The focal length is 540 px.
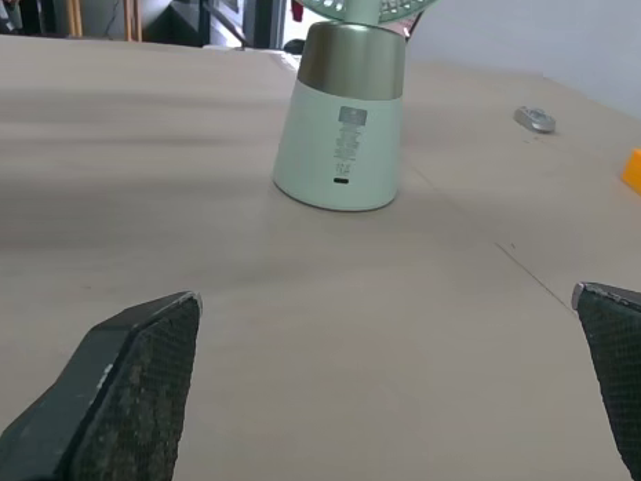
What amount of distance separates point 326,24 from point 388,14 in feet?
0.12

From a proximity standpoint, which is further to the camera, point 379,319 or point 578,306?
point 379,319

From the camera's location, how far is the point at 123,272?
244 millimetres

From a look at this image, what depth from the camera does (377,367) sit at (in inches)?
8.31

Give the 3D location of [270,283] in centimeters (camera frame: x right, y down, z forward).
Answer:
(-2.4, 2.0, 25.2)

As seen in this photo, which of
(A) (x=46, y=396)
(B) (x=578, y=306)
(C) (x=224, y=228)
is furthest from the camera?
(C) (x=224, y=228)

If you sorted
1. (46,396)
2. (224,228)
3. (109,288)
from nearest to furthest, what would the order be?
(46,396) → (109,288) → (224,228)

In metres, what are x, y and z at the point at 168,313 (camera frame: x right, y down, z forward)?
(-0.024, 0.011, 0.085)

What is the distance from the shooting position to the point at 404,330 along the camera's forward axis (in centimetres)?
23.4

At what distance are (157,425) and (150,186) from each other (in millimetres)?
260

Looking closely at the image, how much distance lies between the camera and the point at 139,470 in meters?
0.07

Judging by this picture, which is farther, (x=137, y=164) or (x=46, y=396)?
(x=137, y=164)

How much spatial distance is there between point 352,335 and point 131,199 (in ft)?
0.51

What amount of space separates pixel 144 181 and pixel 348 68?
0.450 ft

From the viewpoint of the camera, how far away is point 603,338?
0.09 m

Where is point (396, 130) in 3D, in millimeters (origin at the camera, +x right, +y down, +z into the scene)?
(45, -67, 325)

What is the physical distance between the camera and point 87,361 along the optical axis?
0.07 metres

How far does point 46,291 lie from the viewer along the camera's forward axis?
225 millimetres

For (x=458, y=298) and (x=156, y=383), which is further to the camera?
(x=458, y=298)

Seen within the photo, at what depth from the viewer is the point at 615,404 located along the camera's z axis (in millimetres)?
86

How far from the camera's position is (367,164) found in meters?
0.32

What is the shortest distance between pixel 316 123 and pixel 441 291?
0.12 metres
